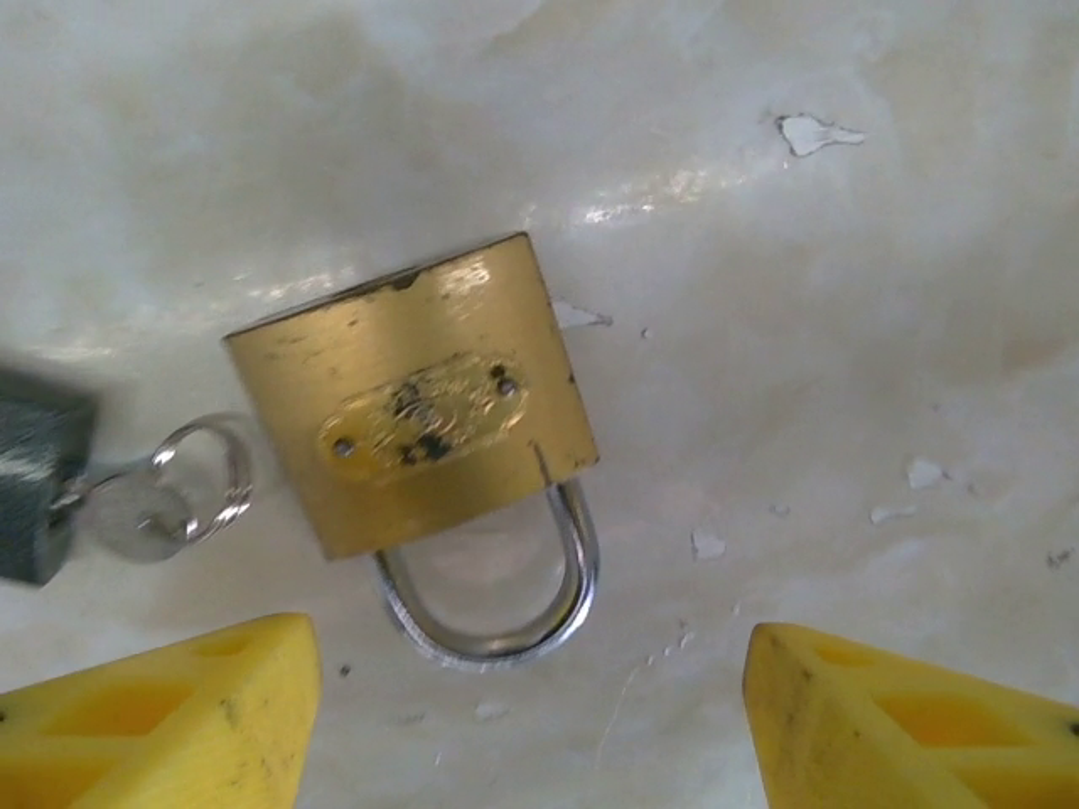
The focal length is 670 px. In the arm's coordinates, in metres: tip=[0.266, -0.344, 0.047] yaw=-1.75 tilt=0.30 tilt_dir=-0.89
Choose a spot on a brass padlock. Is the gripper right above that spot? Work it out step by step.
Brass padlock: at (413, 396)
Spot straight below the gripper: (499, 552)
Offset right in the picture: about -0.015 m
Offset up in the picture: about 0.034 m
Picture right, in the arm's axes = (cos(yaw), sin(yaw)) = (cos(-1.75), sin(-1.75)) = (-0.178, -0.984)
Picture up, in the arm's axes = (-sin(yaw), cos(yaw)) = (0.984, -0.178)
Move = offset right * picture right + offset up * picture up = -0.015 * (-0.178, -0.984) + 0.034 * (0.984, -0.178) = (0.036, 0.009) m
Goal = tip + move = (0.266, -0.344) + (0.036, 0.009) = (0.302, -0.335) m
Length of the move = sqrt(0.036^2 + 0.009^2) = 0.037 m
Lined up (within 0.02 m)? 0.037 >= 0.02, so no
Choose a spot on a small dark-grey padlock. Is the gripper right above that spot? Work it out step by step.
Small dark-grey padlock: at (34, 481)
Spot straight below the gripper: (499, 552)
Offset right in the picture: about -0.071 m
Offset up in the picture: about 0.022 m
Picture right, in the arm's axes = (cos(yaw), sin(yaw)) = (cos(-1.75), sin(-1.75)) = (-0.178, -0.984)
Picture up, in the arm's axes = (-sin(yaw), cos(yaw)) = (0.984, -0.178)
Move = offset right * picture right + offset up * picture up = -0.071 * (-0.178, -0.984) + 0.022 * (0.984, -0.178) = (0.034, 0.066) m
Goal = tip + move = (0.266, -0.344) + (0.034, 0.066) = (0.300, -0.278) m
Length of the move = sqrt(0.034^2 + 0.066^2) = 0.074 m
Lined up (within 0.02 m)? 0.074 >= 0.02, so no
